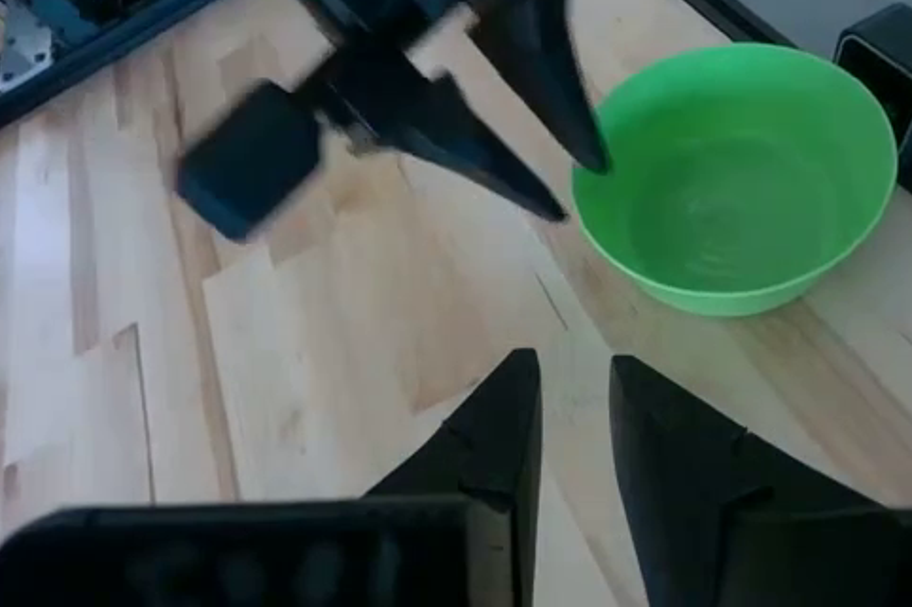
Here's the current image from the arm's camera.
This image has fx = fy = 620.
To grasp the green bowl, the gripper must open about 11.4 cm.
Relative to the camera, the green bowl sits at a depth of 27.0 cm.
